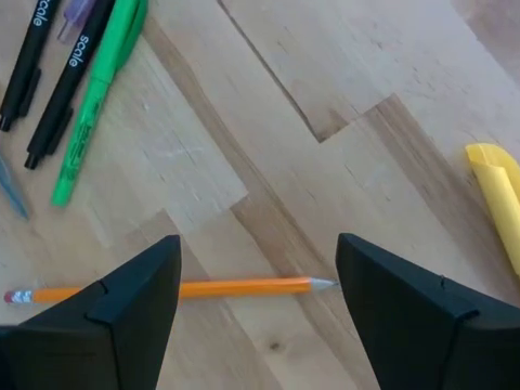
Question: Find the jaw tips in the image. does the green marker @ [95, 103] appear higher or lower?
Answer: Higher

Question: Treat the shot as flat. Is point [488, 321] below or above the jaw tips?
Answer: Below

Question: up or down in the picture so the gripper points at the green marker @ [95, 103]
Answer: Up

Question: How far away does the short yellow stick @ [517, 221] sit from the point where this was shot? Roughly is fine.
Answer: 16 cm

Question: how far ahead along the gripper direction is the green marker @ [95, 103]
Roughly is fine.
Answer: 10 cm

